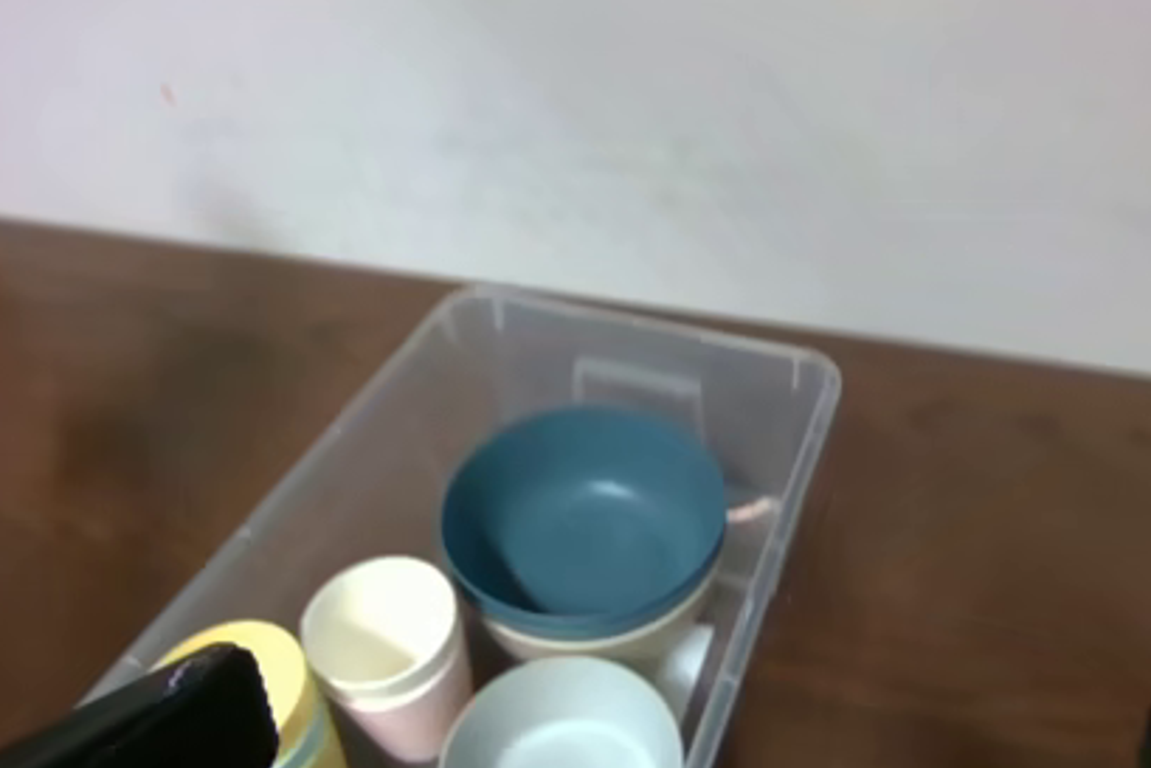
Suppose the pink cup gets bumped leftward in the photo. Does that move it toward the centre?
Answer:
no
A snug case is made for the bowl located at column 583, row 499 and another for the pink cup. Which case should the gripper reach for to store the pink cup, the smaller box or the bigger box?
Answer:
the smaller box
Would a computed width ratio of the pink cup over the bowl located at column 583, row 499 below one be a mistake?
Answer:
no
